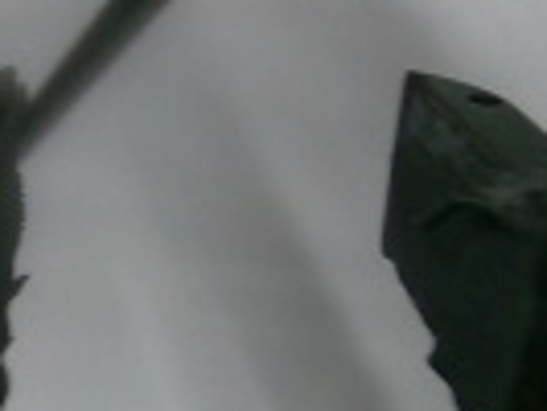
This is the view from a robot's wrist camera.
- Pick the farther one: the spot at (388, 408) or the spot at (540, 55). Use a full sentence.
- Of the spot at (388, 408) and the spot at (540, 55), the one farther from the camera is the spot at (540, 55).
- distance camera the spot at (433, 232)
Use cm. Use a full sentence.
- The depth at the spot at (433, 232) is 9.7 centimeters.
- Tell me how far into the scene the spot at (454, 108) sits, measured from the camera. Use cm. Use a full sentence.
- From where the picture was taken, the spot at (454, 108) is about 9.7 centimeters away.
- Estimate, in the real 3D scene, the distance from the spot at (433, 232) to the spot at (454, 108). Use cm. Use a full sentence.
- Measured in 3D, the distance from the spot at (433, 232) to the spot at (454, 108) is 1.3 centimeters.
